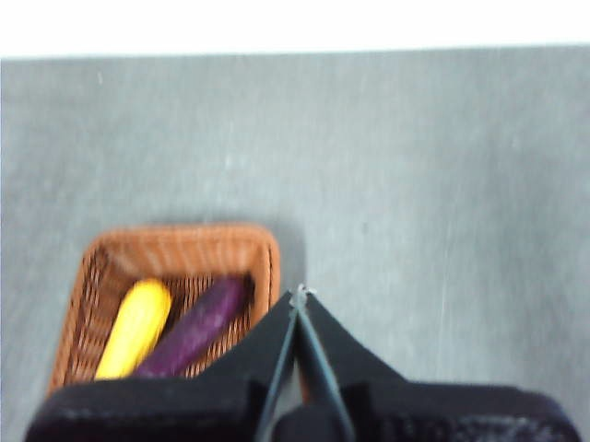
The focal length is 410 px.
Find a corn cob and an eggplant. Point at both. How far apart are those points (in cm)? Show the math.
Corn cob: at (135, 326), depth ≈ 37.4 cm
Eggplant: at (195, 326), depth ≈ 37.4 cm
Offset in the image plane ≈ 5.4 cm
Depth offset = 37.4 − 37.4 = 0.0 cm
Straight-line distance = √(offset in the image plane² + depth offset²) = √(5.4² + 0.0²) = 5.4 cm
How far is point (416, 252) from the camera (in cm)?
45.2
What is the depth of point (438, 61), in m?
0.57
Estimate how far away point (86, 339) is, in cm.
37.8
